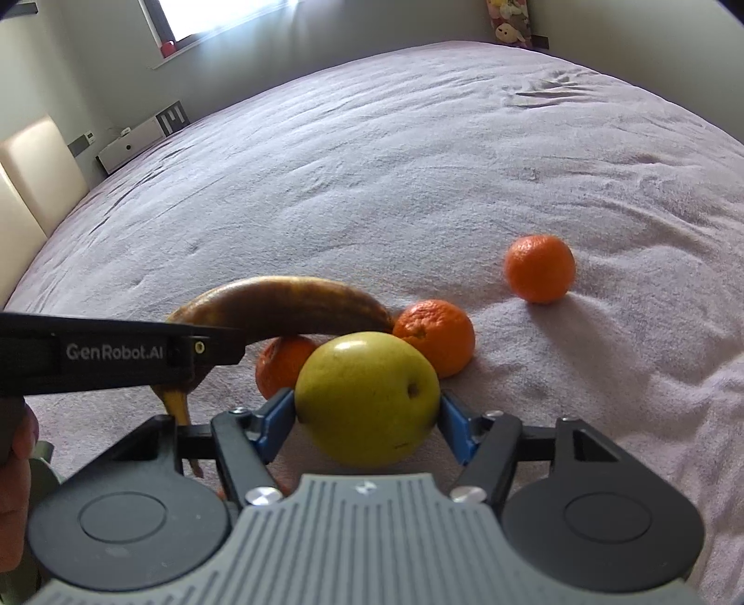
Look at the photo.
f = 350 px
If the round yellow-green apple and the orange mandarins at (539,268) traded places, would the orange mandarins at (539,268) end up to the right or left of the round yellow-green apple?
Answer: Left
To push the orange mandarins at (539,268) off the nearer of the photo's left and right edges, which side of it do I poke, right or left?
Answer: Left
With fake shallow focus locked on the nearest part of the scene, which of the round yellow-green apple or the orange mandarins at (539,268) would look crisper?
Answer: The round yellow-green apple
If you ran a tape measure from the lens to each object, which of the round yellow-green apple or the orange mandarins at (539,268) would give the smaller reading?
Answer: The round yellow-green apple
